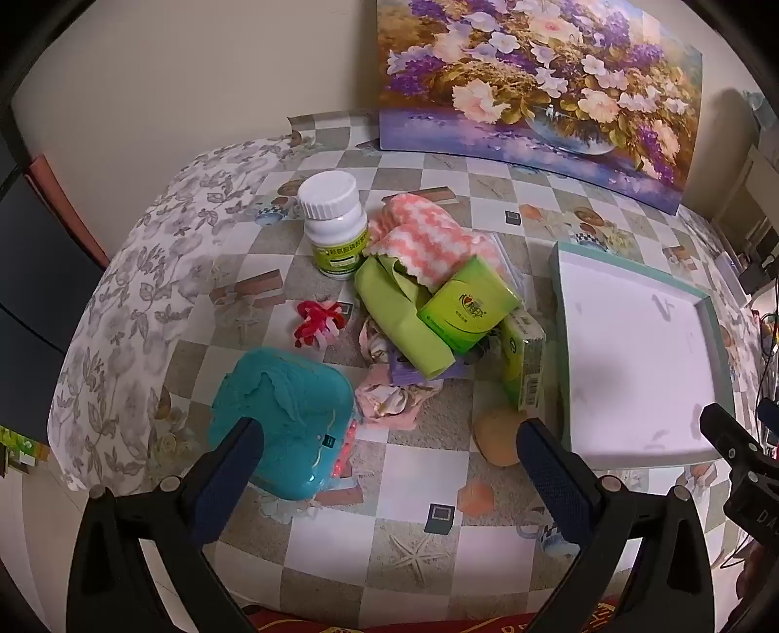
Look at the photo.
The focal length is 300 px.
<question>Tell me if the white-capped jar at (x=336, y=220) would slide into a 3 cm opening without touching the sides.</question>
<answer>No.</answer>
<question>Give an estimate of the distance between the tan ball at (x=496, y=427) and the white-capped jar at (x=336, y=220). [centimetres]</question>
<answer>Approx. 21.2 cm.</answer>
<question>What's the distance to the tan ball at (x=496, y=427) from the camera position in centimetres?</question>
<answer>Approx. 21.8 cm.</answer>
